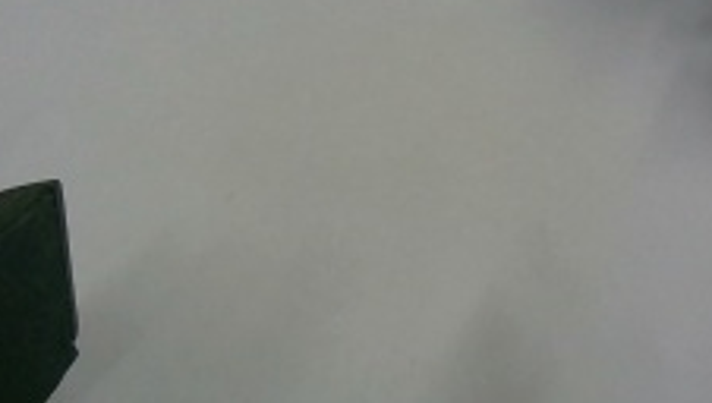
Input: How far back from the lens is the spot at pixel [477, 158]?
(a) 112 mm
(b) 831 mm
(c) 427 mm
(d) 219 mm
Output: (d)
Input: The spot at pixel [414, 124] is how far from the spot at pixel [486, 366]?
(a) 85 mm
(b) 39 mm
Output: (a)
Input: Of the spot at pixel [329, 335] and the spot at pixel [23, 55], which is a longer way from the camera?
(a) the spot at pixel [329, 335]
(b) the spot at pixel [23, 55]
Output: (b)
Input: Is the spot at pixel [656, 303] or is the spot at pixel [414, 124] the farther one from the camera?
(a) the spot at pixel [414, 124]
(b) the spot at pixel [656, 303]
Output: (a)
Input: Who's farther from the camera here, the spot at pixel [486, 366] or the spot at pixel [455, 118]?
(a) the spot at pixel [455, 118]
(b) the spot at pixel [486, 366]
Output: (a)
Input: Determine the distance from the spot at pixel [455, 118] to the spot at pixel [477, 158].
(a) 19 mm
(b) 31 mm
(c) 86 mm
(d) 52 mm
Output: (a)
Input: Say how far the spot at pixel [656, 303] is from the spot at pixel [329, 335].
(a) 43 mm
(b) 434 mm
(c) 201 mm
(d) 93 mm
Output: (d)
